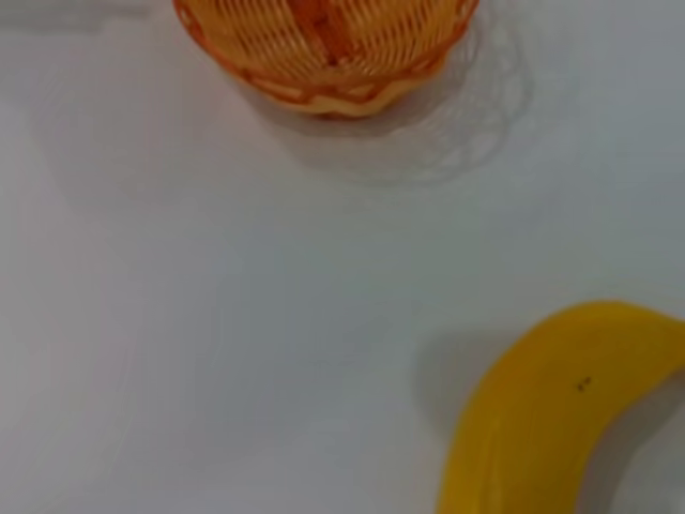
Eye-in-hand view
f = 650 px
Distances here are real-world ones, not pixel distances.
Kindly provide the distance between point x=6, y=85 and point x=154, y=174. 88 mm.
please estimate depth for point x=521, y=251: 240 mm.
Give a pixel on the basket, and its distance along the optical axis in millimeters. x=321, y=63, 281 mm
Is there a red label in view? No.
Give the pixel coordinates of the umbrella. I don't see the umbrella anywhere in the frame.
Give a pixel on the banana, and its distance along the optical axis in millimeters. x=535, y=427, 196 mm
